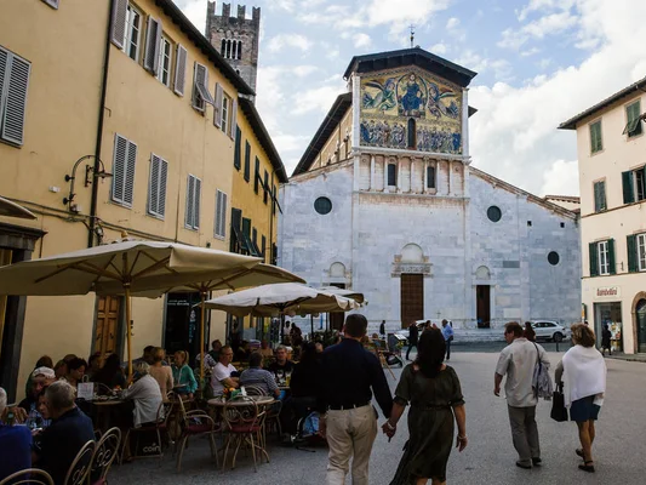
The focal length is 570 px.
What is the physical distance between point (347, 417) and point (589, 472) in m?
3.38

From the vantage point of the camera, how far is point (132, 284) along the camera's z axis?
25.7 feet

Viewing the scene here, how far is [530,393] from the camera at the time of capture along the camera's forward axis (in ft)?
20.3

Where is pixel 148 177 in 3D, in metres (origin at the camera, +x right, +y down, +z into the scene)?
(-3.90, -1.45, 12.73)

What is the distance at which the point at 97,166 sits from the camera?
10.7m

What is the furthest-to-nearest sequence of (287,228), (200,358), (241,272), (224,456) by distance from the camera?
(287,228), (200,358), (241,272), (224,456)

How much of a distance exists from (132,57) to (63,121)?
303 cm

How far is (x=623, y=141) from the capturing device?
83.5 feet

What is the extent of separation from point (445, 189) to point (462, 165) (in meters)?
1.97

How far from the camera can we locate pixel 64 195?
989cm

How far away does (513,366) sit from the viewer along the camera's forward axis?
6344 mm

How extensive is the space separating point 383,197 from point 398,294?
596 centimetres

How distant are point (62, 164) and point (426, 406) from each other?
7975mm

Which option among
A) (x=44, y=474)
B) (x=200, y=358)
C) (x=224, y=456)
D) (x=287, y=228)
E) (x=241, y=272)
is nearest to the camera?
(x=44, y=474)

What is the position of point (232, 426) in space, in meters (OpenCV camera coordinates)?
(-1.07, 2.15, 6.66)

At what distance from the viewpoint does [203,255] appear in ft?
20.7

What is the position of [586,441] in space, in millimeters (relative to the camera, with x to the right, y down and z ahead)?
(2894, 2193, 6161)

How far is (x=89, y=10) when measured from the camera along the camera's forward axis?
10544 millimetres

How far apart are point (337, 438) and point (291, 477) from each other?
1.98 m

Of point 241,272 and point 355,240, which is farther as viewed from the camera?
point 355,240

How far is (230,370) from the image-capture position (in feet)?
28.6

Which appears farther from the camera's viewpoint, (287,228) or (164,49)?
(287,228)

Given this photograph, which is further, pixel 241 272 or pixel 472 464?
pixel 241 272
